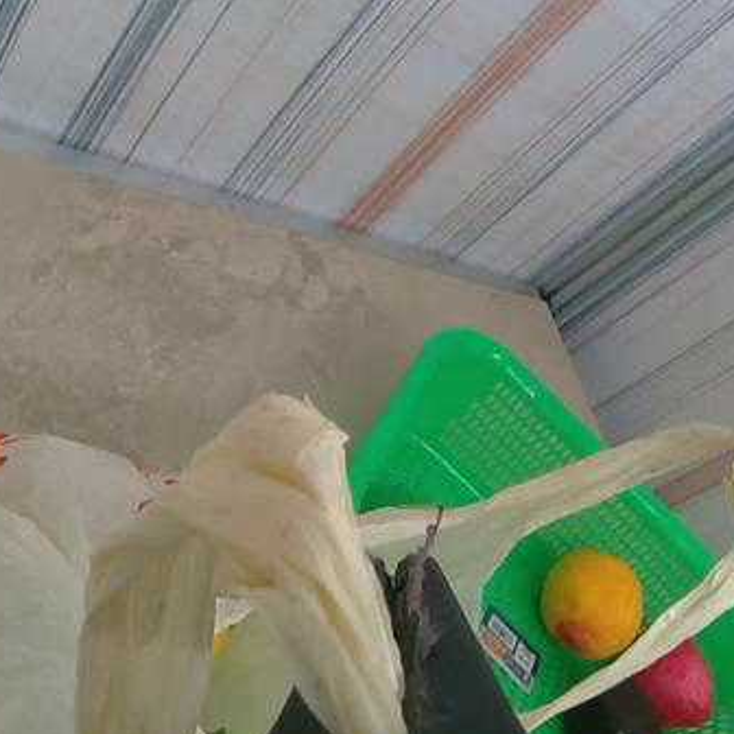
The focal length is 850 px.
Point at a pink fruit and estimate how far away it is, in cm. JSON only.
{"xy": [678, 682], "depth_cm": 59.9}
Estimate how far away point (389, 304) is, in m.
0.742
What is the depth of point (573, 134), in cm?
77.7
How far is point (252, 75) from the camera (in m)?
0.626
